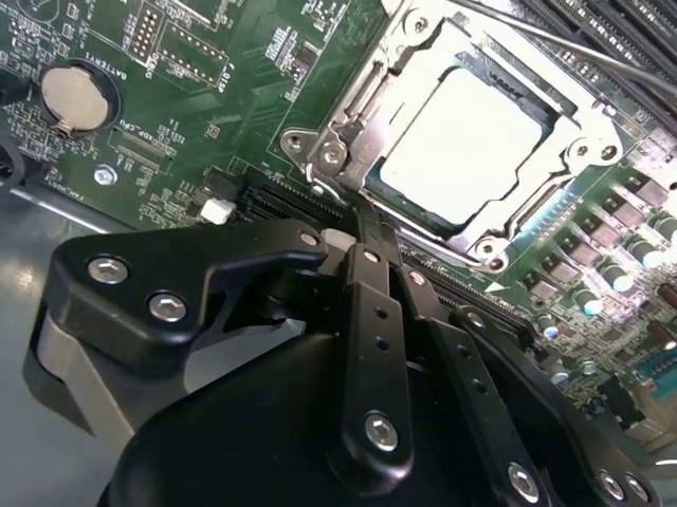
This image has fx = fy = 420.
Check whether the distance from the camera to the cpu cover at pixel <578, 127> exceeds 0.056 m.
Yes
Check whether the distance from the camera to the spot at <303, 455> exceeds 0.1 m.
No
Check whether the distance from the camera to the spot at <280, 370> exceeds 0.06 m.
Yes
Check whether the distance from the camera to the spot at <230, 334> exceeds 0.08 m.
Yes
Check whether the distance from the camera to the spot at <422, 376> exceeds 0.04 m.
Yes
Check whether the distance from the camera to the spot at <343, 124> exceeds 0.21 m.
No
